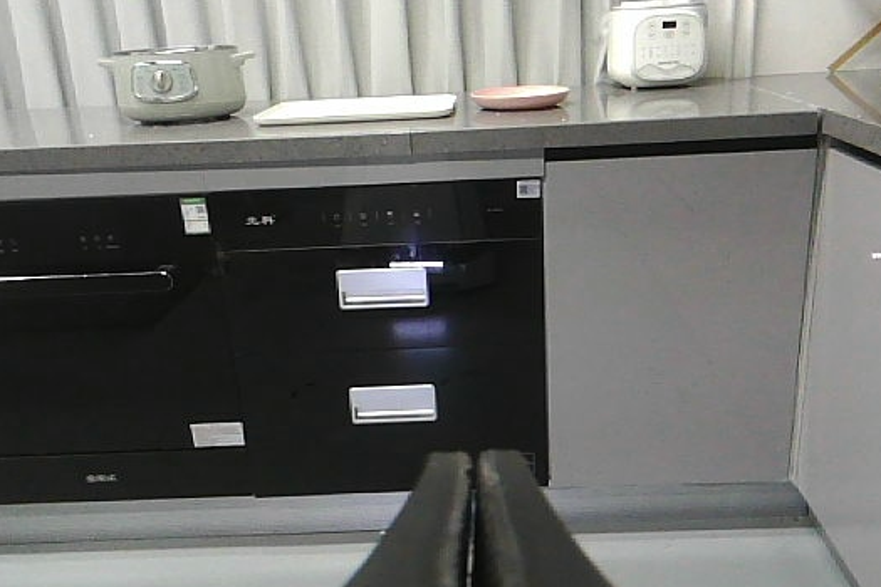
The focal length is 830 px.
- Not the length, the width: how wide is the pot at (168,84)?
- ~0.136 m
